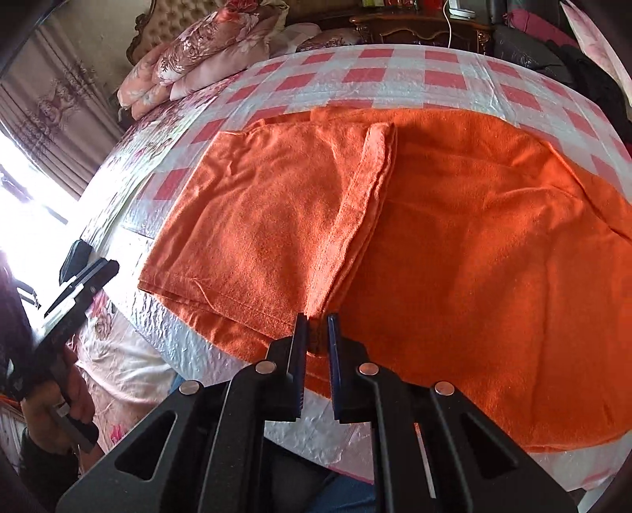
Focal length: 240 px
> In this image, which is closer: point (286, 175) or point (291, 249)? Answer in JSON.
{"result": "point (291, 249)"}
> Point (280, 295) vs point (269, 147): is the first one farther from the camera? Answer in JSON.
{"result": false}
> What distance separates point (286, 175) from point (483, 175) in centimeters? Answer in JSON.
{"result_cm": 15.4}
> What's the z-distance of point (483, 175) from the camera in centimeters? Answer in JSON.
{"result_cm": 13.8}
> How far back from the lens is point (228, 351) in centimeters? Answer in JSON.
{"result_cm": 15.3}
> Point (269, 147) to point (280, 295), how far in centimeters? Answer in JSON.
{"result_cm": 14.7}
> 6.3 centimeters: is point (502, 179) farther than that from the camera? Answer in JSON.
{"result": true}
